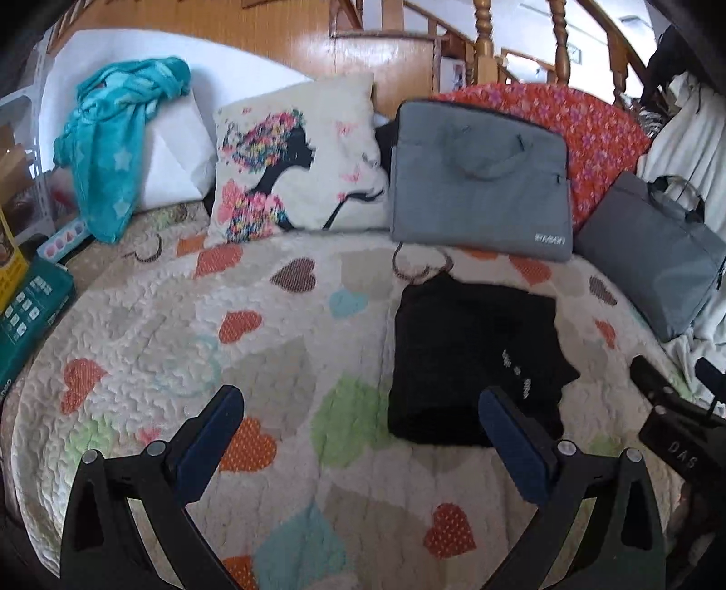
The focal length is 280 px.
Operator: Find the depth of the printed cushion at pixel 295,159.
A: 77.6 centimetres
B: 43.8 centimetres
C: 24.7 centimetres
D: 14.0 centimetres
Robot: B
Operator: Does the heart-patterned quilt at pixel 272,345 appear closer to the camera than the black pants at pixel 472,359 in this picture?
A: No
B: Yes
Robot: A
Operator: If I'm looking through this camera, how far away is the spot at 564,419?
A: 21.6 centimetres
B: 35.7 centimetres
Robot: A
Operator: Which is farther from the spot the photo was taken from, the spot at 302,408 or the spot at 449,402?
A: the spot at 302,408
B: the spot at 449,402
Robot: A
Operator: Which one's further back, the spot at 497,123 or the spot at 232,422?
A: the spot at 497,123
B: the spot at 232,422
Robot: A
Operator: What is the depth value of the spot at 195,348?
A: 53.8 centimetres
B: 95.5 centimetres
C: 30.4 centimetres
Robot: C
